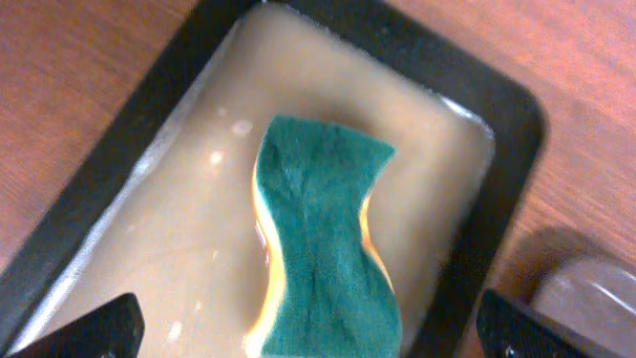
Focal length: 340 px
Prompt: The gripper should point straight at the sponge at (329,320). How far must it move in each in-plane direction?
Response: Right: 0.9 cm, down: 5.3 cm.

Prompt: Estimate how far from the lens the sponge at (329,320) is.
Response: 15.9 cm.

